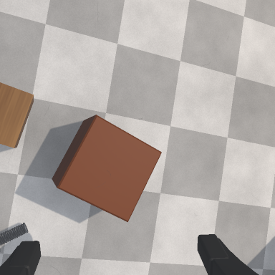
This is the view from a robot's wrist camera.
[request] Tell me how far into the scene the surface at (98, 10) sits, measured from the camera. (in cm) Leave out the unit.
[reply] 24.1
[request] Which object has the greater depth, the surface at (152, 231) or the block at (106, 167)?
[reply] surface at (152, 231)
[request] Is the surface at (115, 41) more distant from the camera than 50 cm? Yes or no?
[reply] No.
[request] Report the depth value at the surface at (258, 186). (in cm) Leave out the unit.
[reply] 28.9
